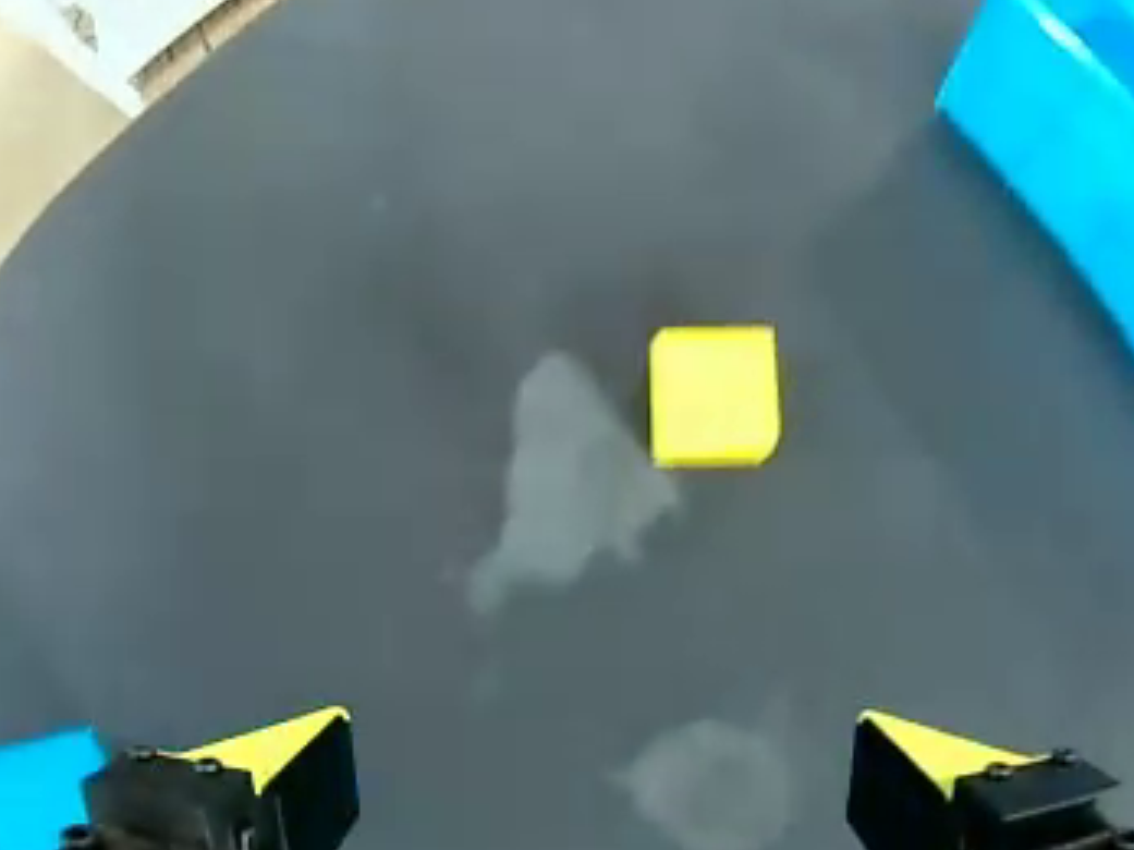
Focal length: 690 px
Q1. Tell me if the yellow cube at (710,374) is wider than 1.7 centimetres.
A1. Yes.

